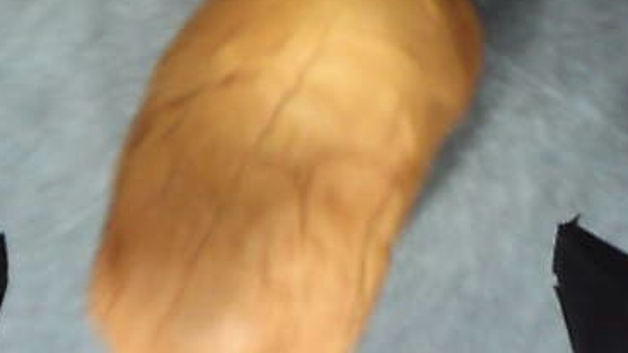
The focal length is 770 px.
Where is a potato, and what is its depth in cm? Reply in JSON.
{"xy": [306, 96], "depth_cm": 11.0}
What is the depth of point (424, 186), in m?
0.160
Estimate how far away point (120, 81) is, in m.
0.164
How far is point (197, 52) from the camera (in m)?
0.118
